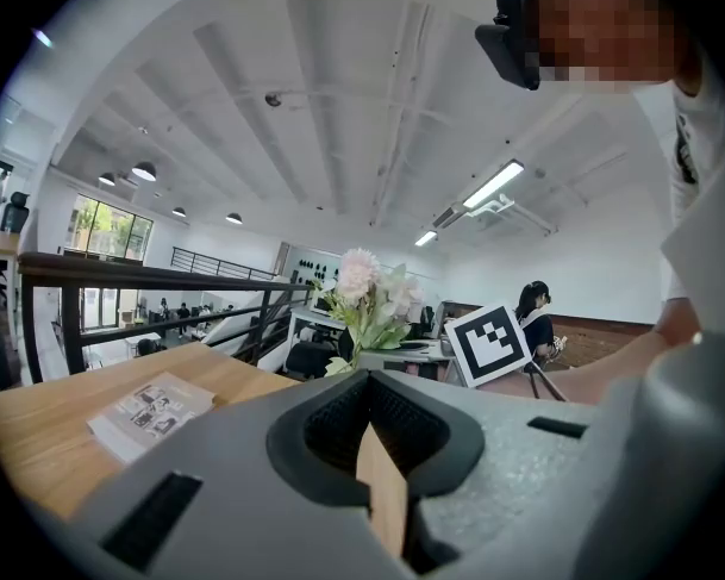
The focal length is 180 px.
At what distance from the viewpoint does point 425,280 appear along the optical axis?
18.679 feet

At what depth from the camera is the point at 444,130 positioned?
179.4 cm

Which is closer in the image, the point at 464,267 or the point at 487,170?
the point at 487,170

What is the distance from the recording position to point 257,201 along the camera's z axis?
5.479 meters

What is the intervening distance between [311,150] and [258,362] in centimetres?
394.1

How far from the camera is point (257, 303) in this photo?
3902mm

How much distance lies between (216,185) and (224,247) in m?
2.200

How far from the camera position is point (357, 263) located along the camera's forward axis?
0.781 ft

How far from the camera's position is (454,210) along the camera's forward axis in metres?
2.647

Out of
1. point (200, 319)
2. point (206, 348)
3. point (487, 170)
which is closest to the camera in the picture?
point (206, 348)

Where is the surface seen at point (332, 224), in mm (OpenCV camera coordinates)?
(-989, -2172, 5692)

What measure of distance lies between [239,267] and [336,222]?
12.478 feet

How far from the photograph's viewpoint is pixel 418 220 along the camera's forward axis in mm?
4714

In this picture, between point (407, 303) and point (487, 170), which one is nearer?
point (407, 303)

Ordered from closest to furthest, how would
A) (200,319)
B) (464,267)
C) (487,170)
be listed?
(200,319) → (487,170) → (464,267)

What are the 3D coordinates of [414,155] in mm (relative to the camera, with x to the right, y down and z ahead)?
(856, -2206, 2459)

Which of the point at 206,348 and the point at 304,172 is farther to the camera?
the point at 304,172

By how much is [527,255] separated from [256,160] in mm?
6429

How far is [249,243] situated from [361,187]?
4.395 m

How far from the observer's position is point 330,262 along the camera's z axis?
235.12 inches

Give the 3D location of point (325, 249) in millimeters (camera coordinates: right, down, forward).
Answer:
(-1218, -1335, 5763)

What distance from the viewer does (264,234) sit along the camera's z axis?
5.646 meters

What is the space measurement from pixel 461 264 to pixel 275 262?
602.7cm
